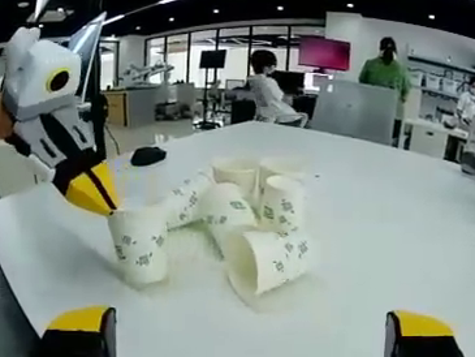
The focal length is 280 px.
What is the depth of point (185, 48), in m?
5.34
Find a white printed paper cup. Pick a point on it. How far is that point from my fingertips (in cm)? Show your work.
Where the fingertips would meet: pixel (271, 295), depth ≈ 12.8 cm
White printed paper cup: pixel (240, 172), depth ≈ 39.2 cm
Ahead = object depth - fingertip depth = 39.2 - 12.8 = 26.4 cm
Right of the fingertips ≈ -2.3 cm
Down from the fingertips ≈ -7.1 cm
Distance = sqrt(ahead^2 + right^2 + down^2) = sqrt(26.4^2 + (-2.3)^2 + (-7.1)^2) = 27.4 cm
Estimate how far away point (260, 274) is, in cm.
24.2
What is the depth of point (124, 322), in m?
0.22
